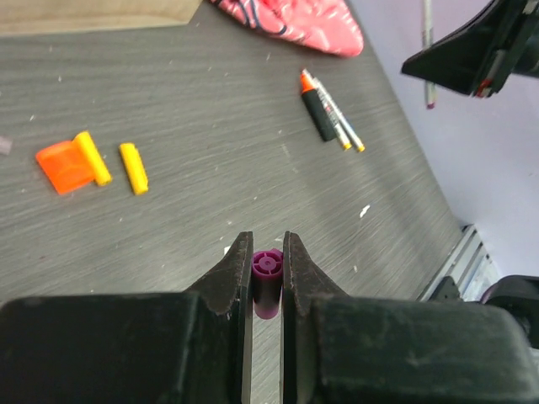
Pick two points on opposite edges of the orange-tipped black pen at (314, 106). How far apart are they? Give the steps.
True size: about 9.9 cm
Edge pixels: (300, 75), (330, 140)
Size in the image = sqrt((330 - 300)^2 + (140 - 75)^2) = 72 px
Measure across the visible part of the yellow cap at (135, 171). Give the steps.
True size: about 4.3 cm
Edge pixels: (126, 143), (143, 193)
Size in the image = sqrt((143 - 126)^2 + (193 - 143)^2) = 53 px
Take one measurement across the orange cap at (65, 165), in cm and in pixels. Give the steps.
True size: about 2.8 cm
Edge pixels: (48, 177), (83, 154)
Size in the image = sqrt((83 - 48)^2 + (177 - 154)^2) = 42 px
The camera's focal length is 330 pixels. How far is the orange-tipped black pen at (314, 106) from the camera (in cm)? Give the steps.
Distance from the camera = focal length * true size / size in the image = 330 * 9.9 / 72 = 45.4 cm
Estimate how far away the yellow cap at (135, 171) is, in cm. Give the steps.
Distance from the camera = focal length * true size / size in the image = 330 * 4.3 / 53 = 26.8 cm
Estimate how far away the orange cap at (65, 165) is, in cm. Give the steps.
Distance from the camera = focal length * true size / size in the image = 330 * 2.8 / 42 = 22.0 cm
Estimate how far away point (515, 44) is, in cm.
29.7
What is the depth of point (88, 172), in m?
0.240
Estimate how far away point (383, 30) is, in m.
0.677
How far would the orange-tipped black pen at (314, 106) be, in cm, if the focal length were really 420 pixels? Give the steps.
Distance from the camera = focal length * true size / size in the image = 420 * 9.9 / 72 = 57.8 cm
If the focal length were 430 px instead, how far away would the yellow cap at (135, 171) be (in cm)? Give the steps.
Distance from the camera = focal length * true size / size in the image = 430 * 4.3 / 53 = 34.9 cm
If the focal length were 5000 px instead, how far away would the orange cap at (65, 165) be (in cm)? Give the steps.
Distance from the camera = focal length * true size / size in the image = 5000 * 2.8 / 42 = 333.3 cm
